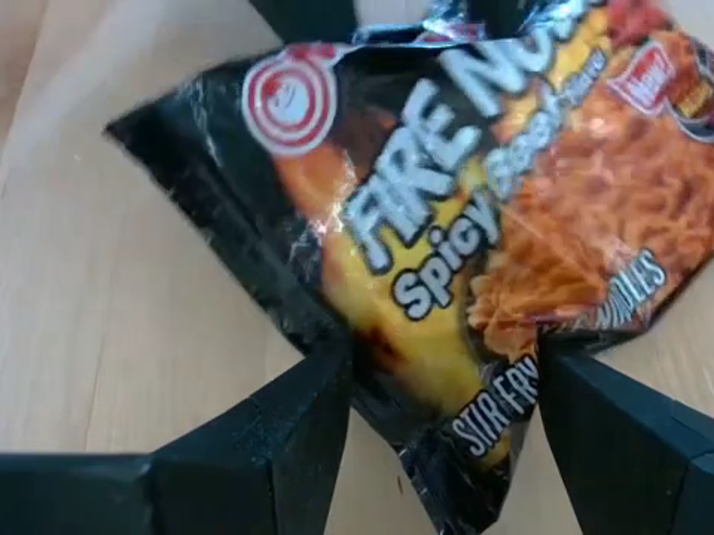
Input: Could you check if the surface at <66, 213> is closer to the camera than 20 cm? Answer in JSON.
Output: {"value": true}
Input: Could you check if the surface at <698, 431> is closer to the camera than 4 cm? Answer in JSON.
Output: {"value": false}
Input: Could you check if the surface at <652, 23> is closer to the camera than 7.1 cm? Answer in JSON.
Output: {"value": false}
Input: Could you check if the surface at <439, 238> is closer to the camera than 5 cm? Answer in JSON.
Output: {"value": false}
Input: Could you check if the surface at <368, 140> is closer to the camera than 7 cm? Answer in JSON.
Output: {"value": false}
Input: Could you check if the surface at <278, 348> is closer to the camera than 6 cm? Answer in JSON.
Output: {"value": false}
